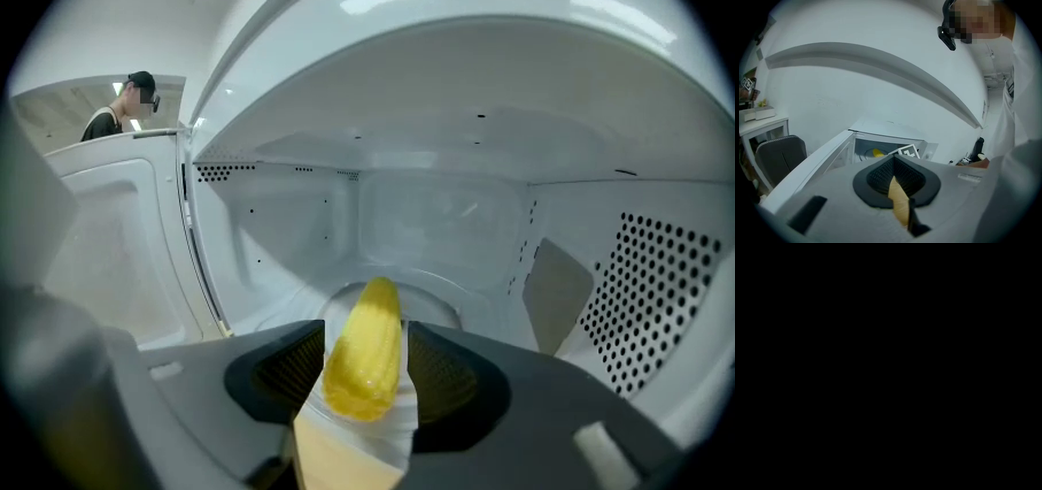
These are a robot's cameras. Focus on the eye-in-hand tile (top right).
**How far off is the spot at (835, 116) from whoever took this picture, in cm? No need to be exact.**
53 centimetres, roughly.

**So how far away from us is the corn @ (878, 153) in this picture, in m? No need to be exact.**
About 0.41 metres.

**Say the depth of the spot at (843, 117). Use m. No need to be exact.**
Approximately 0.56 metres.

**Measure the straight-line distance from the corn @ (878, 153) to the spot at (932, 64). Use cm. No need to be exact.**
I get 86 centimetres.

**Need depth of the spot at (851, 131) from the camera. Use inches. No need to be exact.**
Roughly 9 inches from the viewpoint.

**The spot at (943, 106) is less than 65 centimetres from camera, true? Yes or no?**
no

